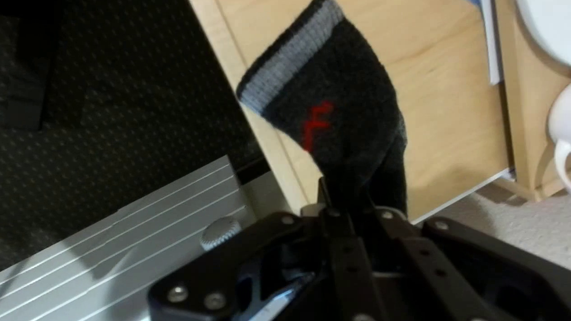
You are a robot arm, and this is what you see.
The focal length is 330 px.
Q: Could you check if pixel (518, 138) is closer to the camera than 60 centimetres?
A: Yes
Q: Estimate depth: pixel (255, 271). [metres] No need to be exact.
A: 0.10 metres
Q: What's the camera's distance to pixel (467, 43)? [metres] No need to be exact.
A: 0.34 metres
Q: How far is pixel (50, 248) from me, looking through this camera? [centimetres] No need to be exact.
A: 82 centimetres
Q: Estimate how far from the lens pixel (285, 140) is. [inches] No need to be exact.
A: 13 inches
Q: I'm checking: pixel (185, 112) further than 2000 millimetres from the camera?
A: No
